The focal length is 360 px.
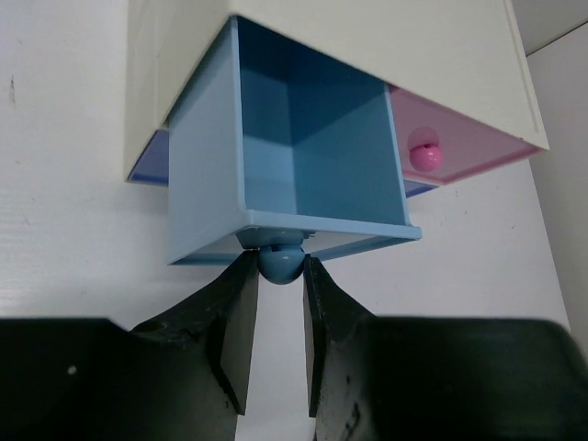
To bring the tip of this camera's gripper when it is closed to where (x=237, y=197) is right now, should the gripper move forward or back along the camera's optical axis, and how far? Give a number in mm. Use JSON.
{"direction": "back", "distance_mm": 49}

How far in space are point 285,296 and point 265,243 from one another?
160 millimetres

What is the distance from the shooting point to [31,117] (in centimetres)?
20.8

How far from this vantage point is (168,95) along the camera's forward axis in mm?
151

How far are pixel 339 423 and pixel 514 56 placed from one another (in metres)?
0.274

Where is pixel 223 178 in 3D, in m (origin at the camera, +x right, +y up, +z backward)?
(-0.021, 0.014, -0.109)

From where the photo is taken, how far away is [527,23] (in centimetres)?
65.1

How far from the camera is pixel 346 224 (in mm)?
116

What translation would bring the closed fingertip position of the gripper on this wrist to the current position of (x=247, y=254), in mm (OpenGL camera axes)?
(-12, 5, 10)

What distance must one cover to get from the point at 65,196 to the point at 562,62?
82.4 centimetres

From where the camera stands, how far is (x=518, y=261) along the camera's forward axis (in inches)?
20.73

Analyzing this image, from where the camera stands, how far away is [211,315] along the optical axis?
8.4 centimetres

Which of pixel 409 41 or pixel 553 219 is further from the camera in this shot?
pixel 553 219

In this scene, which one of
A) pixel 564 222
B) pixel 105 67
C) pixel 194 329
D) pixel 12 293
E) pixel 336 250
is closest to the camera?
pixel 194 329

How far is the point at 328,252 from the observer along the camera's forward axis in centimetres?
16.2

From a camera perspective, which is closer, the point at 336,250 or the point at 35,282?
the point at 336,250

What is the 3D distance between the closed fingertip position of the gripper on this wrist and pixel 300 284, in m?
0.145

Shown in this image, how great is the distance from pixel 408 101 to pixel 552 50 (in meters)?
0.724

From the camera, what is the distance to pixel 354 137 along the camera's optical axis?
163 mm

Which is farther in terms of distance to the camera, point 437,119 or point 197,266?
point 197,266

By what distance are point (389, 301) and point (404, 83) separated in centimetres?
24.0

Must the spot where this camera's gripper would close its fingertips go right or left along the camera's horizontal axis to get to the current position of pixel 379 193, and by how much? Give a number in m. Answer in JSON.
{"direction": "right", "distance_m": 0.041}

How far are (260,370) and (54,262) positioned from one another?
14.7 cm

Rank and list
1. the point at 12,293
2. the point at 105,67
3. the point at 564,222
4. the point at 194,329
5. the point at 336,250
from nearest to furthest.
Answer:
1. the point at 194,329
2. the point at 336,250
3. the point at 12,293
4. the point at 105,67
5. the point at 564,222

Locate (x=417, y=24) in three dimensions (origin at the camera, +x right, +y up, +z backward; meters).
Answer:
(0.059, 0.095, -0.171)

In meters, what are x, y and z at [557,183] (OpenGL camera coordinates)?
(0.482, 0.074, -0.653)

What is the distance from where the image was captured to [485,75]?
0.205 meters
